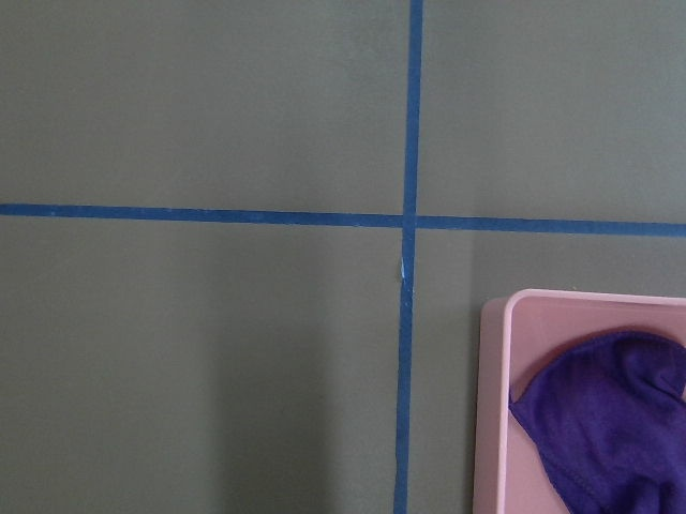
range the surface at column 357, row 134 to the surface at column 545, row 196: 0.154 m
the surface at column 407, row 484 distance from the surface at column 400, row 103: 0.297 m
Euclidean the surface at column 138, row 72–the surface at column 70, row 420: 0.287 m
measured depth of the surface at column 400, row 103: 0.394 m
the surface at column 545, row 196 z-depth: 0.385 m
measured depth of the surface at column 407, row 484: 0.380 m
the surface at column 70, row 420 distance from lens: 0.395 m
